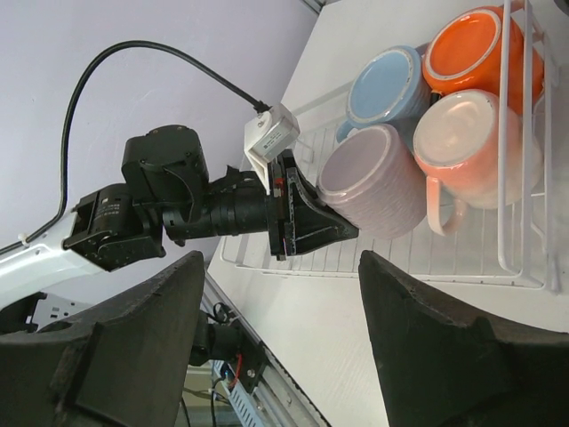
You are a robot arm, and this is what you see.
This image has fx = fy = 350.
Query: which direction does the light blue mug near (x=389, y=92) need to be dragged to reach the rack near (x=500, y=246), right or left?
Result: Right.
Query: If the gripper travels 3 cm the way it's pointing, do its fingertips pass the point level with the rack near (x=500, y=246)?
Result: No.
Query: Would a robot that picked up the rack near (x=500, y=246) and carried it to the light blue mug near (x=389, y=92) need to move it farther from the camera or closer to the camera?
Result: Farther.
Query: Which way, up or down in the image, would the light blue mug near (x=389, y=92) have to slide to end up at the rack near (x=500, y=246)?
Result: Down.
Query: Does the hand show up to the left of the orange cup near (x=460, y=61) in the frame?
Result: Yes.
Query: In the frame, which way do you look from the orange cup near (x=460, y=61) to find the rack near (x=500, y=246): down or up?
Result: Down.
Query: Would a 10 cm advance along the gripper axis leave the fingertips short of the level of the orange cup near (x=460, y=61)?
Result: Yes.
